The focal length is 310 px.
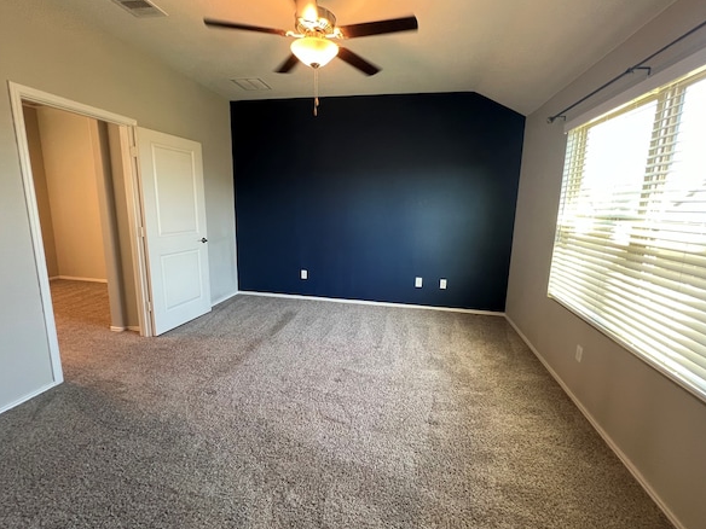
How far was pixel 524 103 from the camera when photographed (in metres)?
3.17

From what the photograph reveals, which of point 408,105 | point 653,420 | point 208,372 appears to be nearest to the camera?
point 653,420

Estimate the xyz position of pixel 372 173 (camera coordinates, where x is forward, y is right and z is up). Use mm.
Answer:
(3950, 256, 1182)

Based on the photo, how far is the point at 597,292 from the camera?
6.82 ft

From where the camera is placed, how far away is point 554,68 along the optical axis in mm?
2386

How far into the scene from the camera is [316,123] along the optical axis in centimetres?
398

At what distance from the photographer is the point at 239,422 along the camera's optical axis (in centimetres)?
198

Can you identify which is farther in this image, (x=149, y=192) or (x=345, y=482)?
(x=149, y=192)

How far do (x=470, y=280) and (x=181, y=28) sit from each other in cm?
383

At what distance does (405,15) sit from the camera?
2104mm

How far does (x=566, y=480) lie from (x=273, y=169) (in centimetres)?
416

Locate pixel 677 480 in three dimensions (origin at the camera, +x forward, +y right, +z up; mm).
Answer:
(1406, 1448, -959)

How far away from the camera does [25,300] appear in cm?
211

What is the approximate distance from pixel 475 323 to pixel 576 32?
280 cm

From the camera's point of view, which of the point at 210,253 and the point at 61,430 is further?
the point at 210,253

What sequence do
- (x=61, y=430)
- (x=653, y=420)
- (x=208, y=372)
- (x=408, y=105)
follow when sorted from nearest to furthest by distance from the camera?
(x=653, y=420)
(x=61, y=430)
(x=208, y=372)
(x=408, y=105)

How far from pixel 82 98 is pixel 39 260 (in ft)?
4.07

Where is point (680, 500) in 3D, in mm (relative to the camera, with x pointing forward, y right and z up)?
(1391, 1441, -1038)

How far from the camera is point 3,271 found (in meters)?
1.97

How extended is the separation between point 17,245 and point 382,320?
314cm

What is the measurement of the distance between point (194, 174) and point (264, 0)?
6.65 ft

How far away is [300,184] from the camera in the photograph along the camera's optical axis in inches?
164

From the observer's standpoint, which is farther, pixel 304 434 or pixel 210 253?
pixel 210 253
